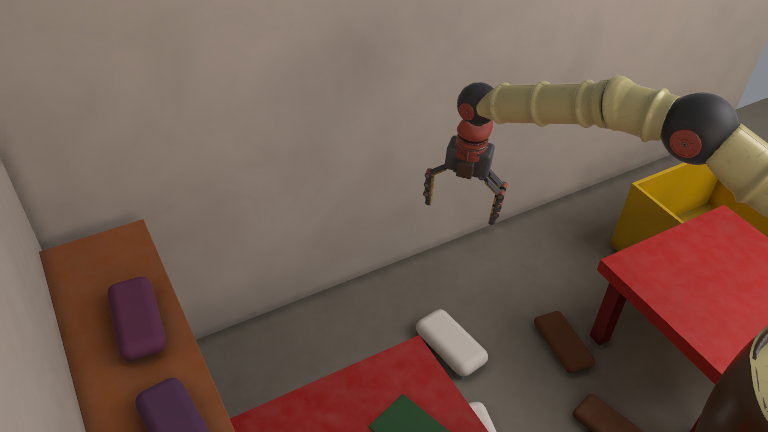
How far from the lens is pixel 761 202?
3.290 ft

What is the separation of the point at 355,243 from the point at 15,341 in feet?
5.06

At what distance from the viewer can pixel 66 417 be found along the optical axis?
1.17 meters

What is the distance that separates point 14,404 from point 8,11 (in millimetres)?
957

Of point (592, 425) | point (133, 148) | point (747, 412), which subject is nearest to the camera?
point (747, 412)

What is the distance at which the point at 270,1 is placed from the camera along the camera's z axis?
1692mm

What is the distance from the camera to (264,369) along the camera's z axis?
2.25 m

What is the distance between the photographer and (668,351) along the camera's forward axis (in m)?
2.35

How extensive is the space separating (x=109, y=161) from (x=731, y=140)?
55.80 inches

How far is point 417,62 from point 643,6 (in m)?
0.93

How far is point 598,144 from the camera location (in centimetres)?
280.8

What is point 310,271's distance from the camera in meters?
2.40

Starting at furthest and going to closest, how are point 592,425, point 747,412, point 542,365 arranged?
point 542,365
point 592,425
point 747,412

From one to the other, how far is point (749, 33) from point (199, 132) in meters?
2.32

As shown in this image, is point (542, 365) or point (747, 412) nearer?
point (747, 412)

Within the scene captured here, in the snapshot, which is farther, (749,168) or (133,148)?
(133,148)

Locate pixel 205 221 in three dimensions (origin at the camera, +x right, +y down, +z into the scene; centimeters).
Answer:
(-52.7, 1.6, 202.7)

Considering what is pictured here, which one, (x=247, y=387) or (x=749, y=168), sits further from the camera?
(x=247, y=387)

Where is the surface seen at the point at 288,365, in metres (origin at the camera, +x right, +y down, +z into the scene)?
(-0.315, 0.494, 2.267)

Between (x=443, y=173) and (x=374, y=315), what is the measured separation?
559mm

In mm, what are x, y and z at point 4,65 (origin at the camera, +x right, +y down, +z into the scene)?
(-817, -324, 1477)

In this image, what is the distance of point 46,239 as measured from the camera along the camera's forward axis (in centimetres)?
179.7

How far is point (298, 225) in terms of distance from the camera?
7.323 ft
